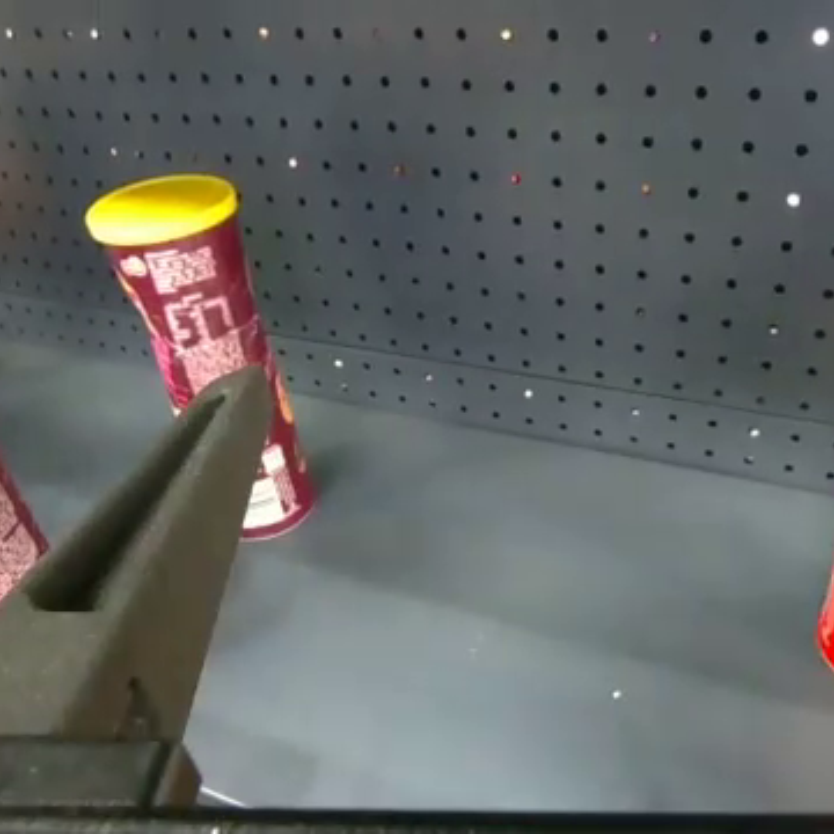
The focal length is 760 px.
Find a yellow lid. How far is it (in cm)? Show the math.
Position in the image: (161, 209)
Edge pixels: (86, 226), (236, 193)
Span in the image = sqrt((236 - 86)^2 + (226 - 193)^2) = 154 px
True span: about 6.6 cm
Depth = focal length * true span / span in the image = 760 * 6.6 / 154 = 32.6 cm
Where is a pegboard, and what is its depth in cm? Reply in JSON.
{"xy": [598, 198], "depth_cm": 40.3}
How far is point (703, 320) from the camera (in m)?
0.422
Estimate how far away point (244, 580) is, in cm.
42.6
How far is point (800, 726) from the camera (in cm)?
33.7
